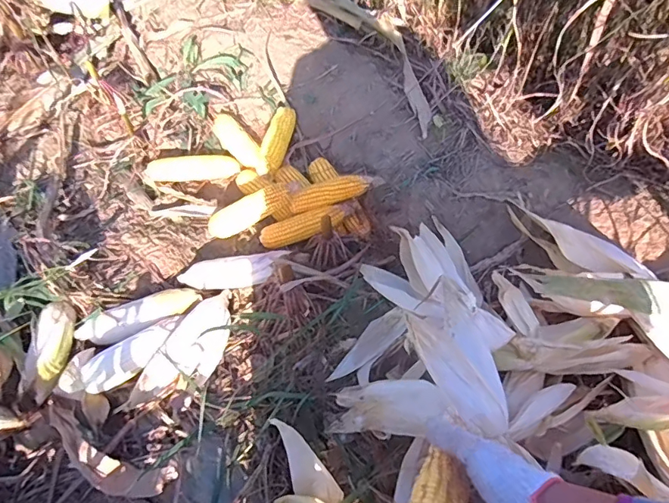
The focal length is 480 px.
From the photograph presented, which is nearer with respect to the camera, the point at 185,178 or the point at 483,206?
the point at 483,206

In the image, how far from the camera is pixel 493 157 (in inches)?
38.12

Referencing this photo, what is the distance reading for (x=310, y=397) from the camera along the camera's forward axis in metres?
0.77

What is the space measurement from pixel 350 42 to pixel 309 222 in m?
0.60

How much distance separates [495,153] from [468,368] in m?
0.54

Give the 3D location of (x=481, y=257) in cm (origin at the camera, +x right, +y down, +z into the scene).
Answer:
(27.5, 1.2, 89.0)

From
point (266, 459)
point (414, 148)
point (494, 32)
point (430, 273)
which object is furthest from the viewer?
point (494, 32)

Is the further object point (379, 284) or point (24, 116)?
point (24, 116)

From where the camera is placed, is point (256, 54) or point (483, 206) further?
point (256, 54)

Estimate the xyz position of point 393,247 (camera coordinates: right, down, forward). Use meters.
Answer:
(0.116, -0.008, 0.939)

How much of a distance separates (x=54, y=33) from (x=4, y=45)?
0.13 meters

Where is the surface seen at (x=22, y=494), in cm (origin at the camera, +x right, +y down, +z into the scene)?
(-47.0, 36.5, 71.8)

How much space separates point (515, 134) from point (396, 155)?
10.58 inches

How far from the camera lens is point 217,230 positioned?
974 mm

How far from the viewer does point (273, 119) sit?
1.08 meters

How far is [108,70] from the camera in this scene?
131.8cm

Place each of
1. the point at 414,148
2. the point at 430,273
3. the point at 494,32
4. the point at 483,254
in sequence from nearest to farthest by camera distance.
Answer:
the point at 430,273, the point at 483,254, the point at 414,148, the point at 494,32

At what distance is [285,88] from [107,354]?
0.71 meters

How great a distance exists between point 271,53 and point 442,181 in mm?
568

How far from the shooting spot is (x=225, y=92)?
3.880 feet

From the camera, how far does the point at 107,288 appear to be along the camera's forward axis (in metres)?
0.92

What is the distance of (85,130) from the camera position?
1.20 metres

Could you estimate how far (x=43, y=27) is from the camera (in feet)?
4.31
